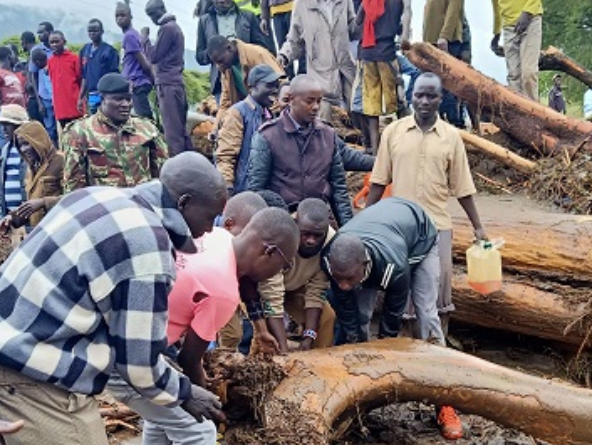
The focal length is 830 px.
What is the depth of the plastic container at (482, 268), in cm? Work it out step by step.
Edge pixels: (483, 241), (485, 294)
Physical size ≈ 35.4 cm
Size in pixels = √((485 − 483)² + (294 − 241)²) = 53 px
Distance = focal length × physical size ÷ size in pixels = 830 × 35.4 ÷ 53 = 554.4 cm
